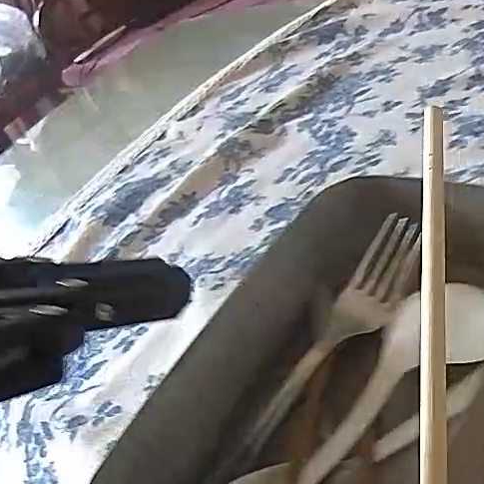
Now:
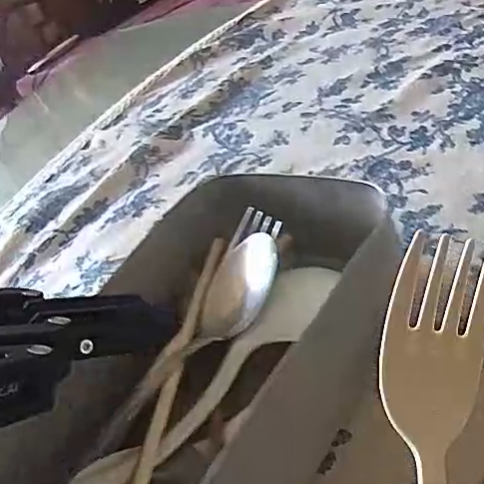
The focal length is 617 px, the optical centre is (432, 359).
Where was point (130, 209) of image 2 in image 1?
[225, 204]
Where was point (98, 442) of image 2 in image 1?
[223, 457]
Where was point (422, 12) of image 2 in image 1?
out of view
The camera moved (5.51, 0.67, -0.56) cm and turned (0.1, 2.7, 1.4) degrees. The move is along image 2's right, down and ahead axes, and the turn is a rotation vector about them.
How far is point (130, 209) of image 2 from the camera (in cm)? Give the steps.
In image 1: (225, 204)
Lens distortion: too large to triangulate
Depth ≈ 40.5 cm
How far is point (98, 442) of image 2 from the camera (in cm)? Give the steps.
In image 1: (223, 457)
Lens distortion: too large to triangulate
Depth ≈ 25.9 cm
